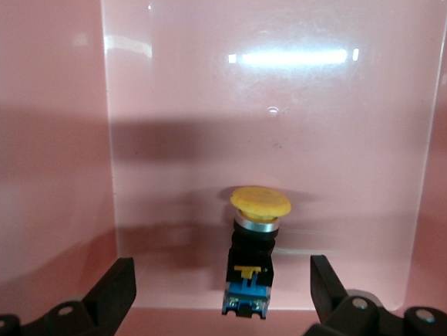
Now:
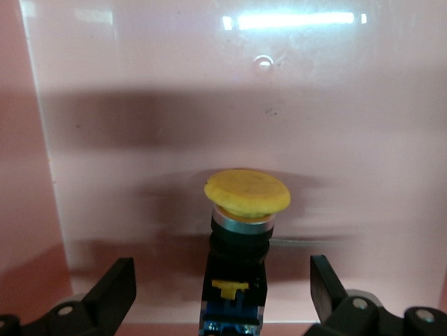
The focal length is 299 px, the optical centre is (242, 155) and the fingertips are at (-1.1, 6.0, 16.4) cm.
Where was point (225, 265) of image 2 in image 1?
[243, 255]
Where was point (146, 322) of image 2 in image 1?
[174, 306]
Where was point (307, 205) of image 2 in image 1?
[303, 214]
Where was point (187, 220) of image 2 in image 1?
[214, 224]
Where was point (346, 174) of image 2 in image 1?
[332, 191]
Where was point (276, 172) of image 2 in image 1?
[280, 189]
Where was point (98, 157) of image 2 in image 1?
[148, 173]
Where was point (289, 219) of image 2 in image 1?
[290, 224]
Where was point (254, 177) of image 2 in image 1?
[265, 192]
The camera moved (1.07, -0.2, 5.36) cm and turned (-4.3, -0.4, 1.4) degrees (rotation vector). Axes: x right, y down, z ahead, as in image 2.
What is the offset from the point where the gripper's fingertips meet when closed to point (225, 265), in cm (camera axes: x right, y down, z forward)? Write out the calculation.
In image 1: (243, 255)
Lens distortion: small
With the camera's turn undone = (243, 255) rotated by (4.3, 0.4, -1.4) degrees = (247, 231)
Shift in y = 231 - 265 = -34 px
Pixels from centre = 231 - 155 = 76 px
Depth = (focal length × move down - pixels from centre × move ahead) / shift = (299 × (-0.2) - 76 × 5.36) / (-34) = (-59.8 - 407.36) / (-34) = -467.16 / (-34) = 13.7 cm
Right of the camera = (x - centre x) × depth / focal length = (225 - 242) × 13.7 / 299 = -0.8 cm
Down from the camera = (y - centre y) × depth / focal length = (265 - 155) × 13.7 / 299 = 5.0 cm
From the fingertips = (right, down, depth) - fingertips = (-0.8, 5.0, 13.7) - (-1.1, 6.0, 16.4) = (0.3, -1.0, -2.7) cm
Would closing now pinch that exact spot? maybe
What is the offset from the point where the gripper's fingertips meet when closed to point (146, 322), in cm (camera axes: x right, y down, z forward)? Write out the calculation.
In image 1: (174, 306)
Lens distortion: small
With the camera's turn undone = (174, 306) rotated by (4.3, 0.4, -1.4) degrees = (182, 280)
Shift in y = 280 - 322 = -42 px
Pixels from centre = 280 - 155 = 125 px
Depth = (focal length × move down - pixels from centre × move ahead) / shift = (299 × (-0.2) - 125 × 5.36) / (-42) = (-59.8 - 670) / (-42) = -729.8 / (-42) = 17.4 cm
Right of the camera = (x - centre x) × depth / focal length = (146 - 242) × 17.4 / 299 = -5.6 cm
Down from the camera = (y - centre y) × depth / focal length = (322 - 155) × 17.4 / 299 = 9.7 cm
From the fingertips = (right, down, depth) - fingertips = (-5.6, 9.7, 17.4) - (-1.1, 6.0, 16.4) = (-4.5, 3.7, 1.0) cm
Would closing now pinch that exact spot? no
